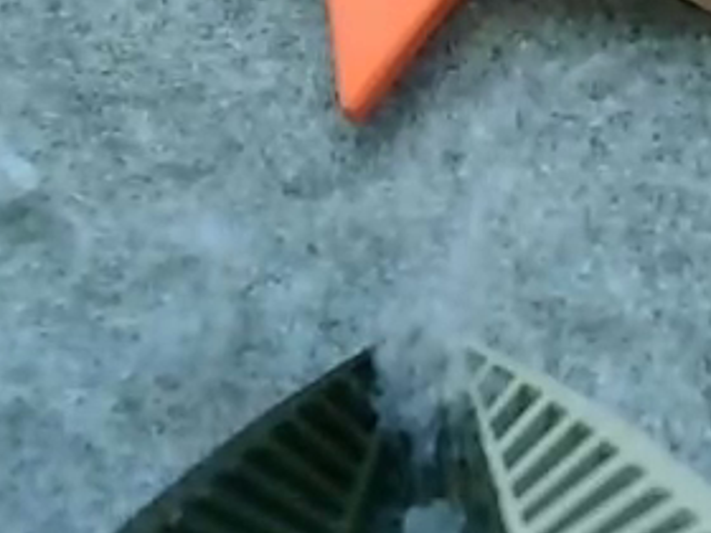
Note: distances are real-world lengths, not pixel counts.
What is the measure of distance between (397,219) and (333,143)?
0.012 m

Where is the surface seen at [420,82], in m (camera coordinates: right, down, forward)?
(0.008, -0.022, 0.135)

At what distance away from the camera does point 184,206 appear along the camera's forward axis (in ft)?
0.463

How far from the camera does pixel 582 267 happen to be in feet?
0.428

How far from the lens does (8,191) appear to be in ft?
0.479

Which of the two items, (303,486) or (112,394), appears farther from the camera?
(112,394)

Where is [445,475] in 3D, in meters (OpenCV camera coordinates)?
(0.010, 0.023, 0.127)

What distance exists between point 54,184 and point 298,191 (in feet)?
0.099

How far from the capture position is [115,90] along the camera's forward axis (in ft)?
0.471

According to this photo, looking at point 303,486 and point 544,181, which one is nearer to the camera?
point 303,486

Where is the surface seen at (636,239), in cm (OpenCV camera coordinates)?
(3.2, -0.3, 12.9)

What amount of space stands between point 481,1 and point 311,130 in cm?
2.6

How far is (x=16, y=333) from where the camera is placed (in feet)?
0.476

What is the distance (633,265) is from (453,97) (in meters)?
0.029

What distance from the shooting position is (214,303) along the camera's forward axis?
0.140 meters

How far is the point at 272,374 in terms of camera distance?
138mm

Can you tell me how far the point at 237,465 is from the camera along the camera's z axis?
10.8 centimetres

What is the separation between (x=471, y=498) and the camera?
4.40 inches

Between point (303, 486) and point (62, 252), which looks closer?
point (303, 486)
